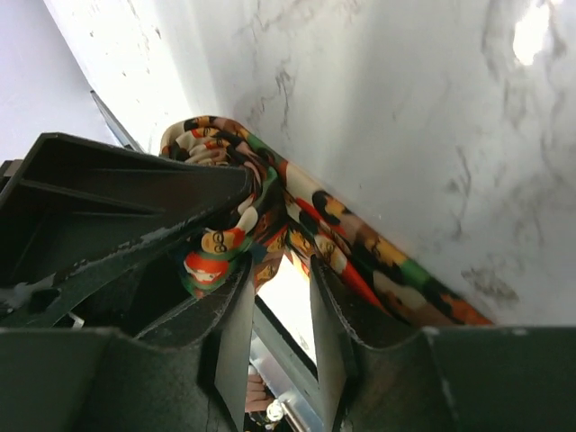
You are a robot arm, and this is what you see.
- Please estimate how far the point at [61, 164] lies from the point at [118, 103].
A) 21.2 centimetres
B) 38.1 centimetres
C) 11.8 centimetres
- B) 38.1 centimetres
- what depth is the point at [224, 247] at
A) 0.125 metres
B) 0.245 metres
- A) 0.125 metres
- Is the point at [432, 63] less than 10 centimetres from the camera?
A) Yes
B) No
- A) Yes
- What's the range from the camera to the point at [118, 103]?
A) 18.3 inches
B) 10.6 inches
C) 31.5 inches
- A) 18.3 inches
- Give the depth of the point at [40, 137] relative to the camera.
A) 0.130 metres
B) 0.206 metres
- A) 0.130 metres
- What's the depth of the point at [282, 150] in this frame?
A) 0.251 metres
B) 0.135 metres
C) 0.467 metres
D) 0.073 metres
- B) 0.135 metres
